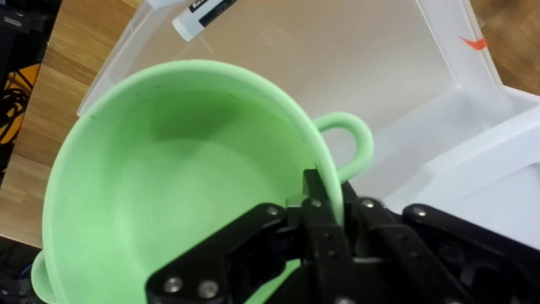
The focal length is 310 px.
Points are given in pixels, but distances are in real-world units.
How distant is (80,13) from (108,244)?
37.3cm

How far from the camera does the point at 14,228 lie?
556 millimetres

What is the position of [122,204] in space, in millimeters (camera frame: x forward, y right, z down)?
(189, -90, 31)

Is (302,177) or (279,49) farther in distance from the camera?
(279,49)

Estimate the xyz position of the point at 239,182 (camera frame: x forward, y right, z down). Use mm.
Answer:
(197, -19, 19)

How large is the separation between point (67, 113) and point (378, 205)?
50.2 centimetres

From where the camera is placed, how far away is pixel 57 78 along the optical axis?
449 millimetres

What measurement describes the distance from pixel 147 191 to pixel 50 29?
0.37 metres

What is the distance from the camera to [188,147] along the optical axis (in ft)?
0.63

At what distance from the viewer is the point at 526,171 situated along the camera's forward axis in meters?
0.23

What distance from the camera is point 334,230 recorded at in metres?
0.10

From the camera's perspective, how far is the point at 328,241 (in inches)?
3.75

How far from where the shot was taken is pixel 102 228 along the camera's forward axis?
18.2 cm

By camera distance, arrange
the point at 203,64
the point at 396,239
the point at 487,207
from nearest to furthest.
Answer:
the point at 396,239 → the point at 203,64 → the point at 487,207

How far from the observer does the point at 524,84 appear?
553 millimetres

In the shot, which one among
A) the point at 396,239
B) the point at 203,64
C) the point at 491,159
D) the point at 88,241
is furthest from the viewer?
the point at 491,159

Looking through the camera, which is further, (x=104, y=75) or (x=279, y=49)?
(x=279, y=49)

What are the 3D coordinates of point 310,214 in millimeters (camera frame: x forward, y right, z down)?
(118, 15, 23)

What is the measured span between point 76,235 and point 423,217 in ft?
0.57

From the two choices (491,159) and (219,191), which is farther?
(491,159)

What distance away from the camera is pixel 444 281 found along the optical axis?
7.6 cm

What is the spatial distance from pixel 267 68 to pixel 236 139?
0.10 meters

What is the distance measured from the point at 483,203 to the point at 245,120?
0.20 metres
